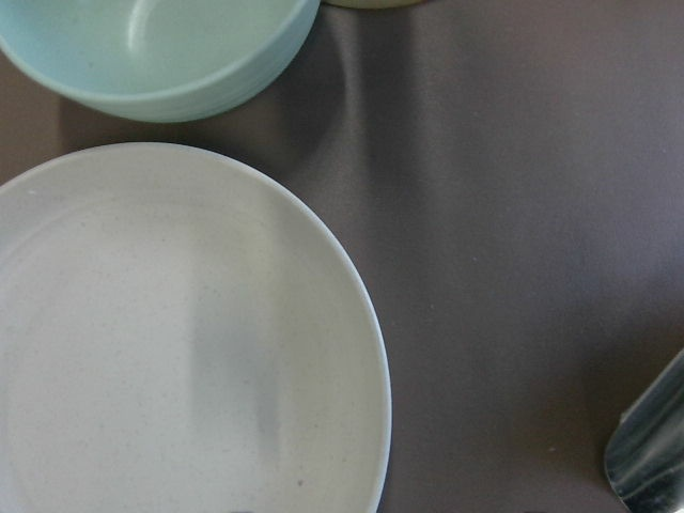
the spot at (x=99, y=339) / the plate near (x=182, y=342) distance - 37 millimeters
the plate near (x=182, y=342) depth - 206 millimeters
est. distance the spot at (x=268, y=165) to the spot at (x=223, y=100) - 41 millimeters
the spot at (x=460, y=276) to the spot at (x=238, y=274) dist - 92 millimeters
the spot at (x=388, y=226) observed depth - 210 millimeters
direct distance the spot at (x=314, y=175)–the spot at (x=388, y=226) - 40 millimeters
